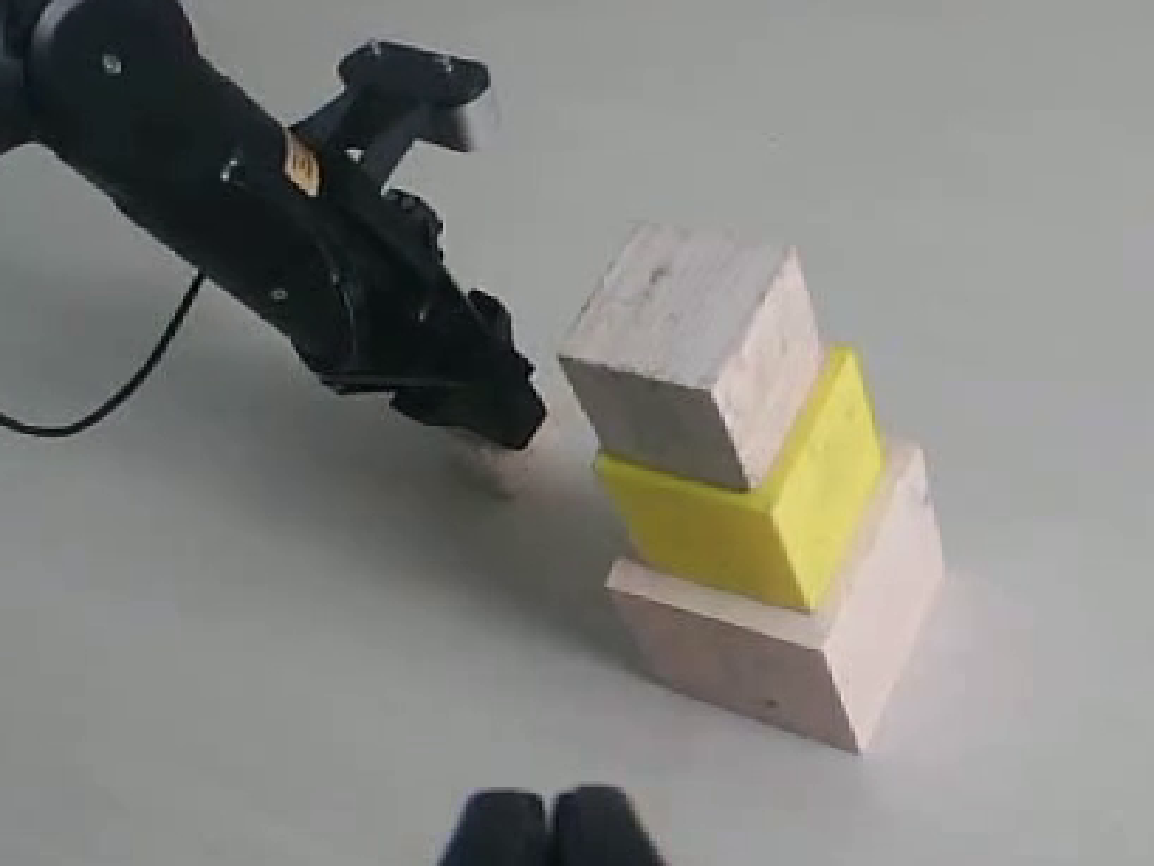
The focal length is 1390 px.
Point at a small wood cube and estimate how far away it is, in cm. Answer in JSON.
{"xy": [689, 356], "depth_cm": 35.8}
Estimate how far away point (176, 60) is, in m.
0.420
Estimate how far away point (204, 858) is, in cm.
55.2
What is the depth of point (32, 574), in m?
0.675
